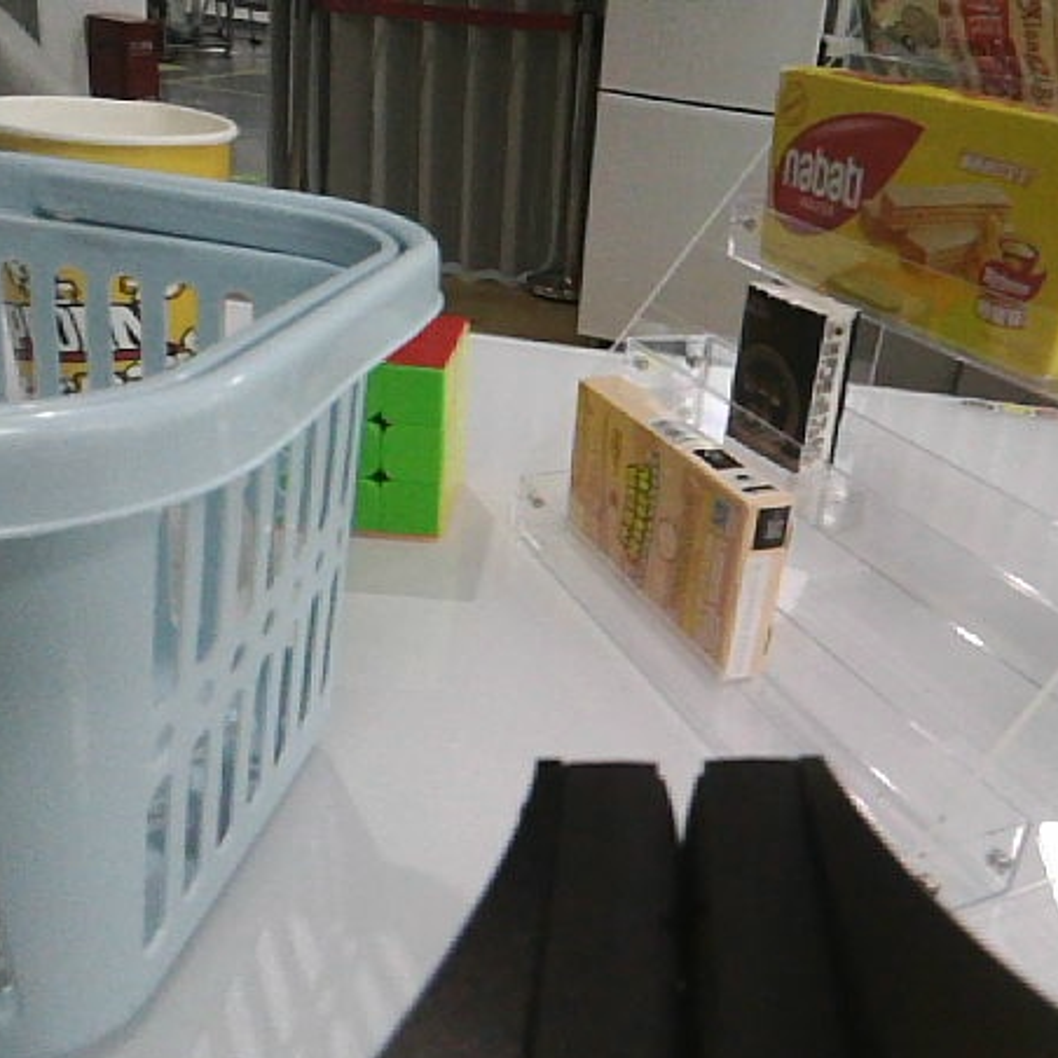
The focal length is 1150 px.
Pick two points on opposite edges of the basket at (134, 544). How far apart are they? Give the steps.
Actual size ≈ 23.6 cm
Opposite edges: (179, 179), (179, 951)
Size in the image = 951 - 179 = 772 px
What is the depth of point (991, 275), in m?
0.444
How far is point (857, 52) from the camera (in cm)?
55.9
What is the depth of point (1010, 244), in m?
0.434
